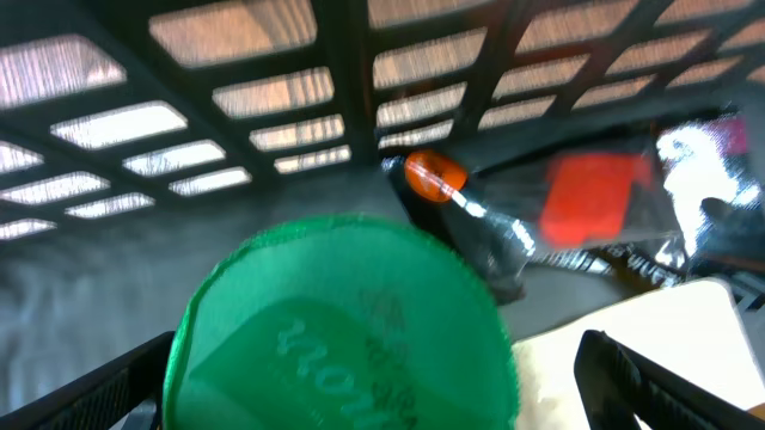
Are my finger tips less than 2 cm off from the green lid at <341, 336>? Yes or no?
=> no
